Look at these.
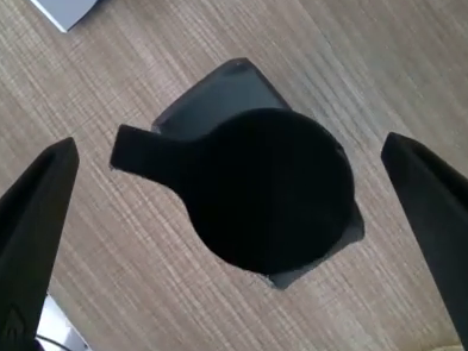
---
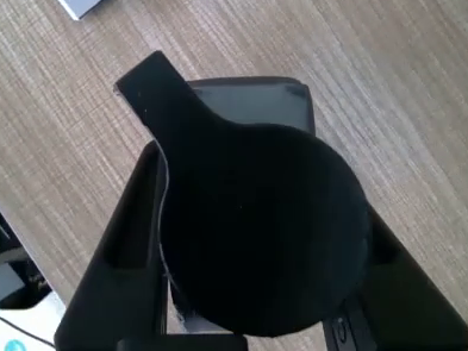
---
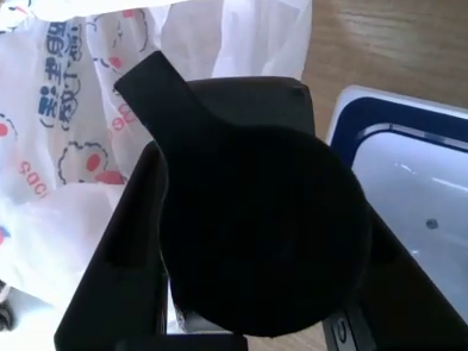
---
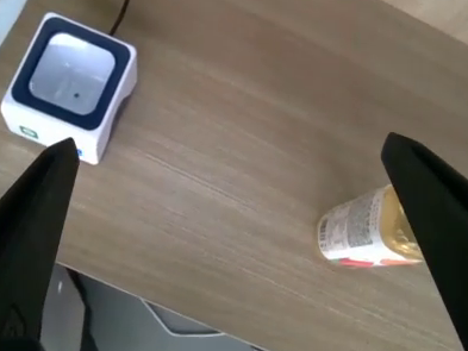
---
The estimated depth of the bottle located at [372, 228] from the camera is 34.1 centimetres.
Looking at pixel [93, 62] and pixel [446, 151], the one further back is pixel [446, 151].
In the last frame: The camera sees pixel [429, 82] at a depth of 55.0 centimetres.
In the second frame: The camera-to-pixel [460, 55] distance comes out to 20.8 centimetres.
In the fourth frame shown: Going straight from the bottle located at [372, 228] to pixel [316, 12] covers 32.0 centimetres.
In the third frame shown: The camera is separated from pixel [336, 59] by 23.7 centimetres.
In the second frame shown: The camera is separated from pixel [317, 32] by 20.8 centimetres.
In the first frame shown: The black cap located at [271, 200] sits 7.3 centimetres from the camera.
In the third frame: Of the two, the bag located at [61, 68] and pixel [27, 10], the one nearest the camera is pixel [27, 10].
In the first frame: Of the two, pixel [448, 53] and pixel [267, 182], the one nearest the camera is pixel [267, 182].
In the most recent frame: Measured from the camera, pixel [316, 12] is 52.5 centimetres away.
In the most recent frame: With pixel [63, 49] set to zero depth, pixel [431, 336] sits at 11.6 centimetres.
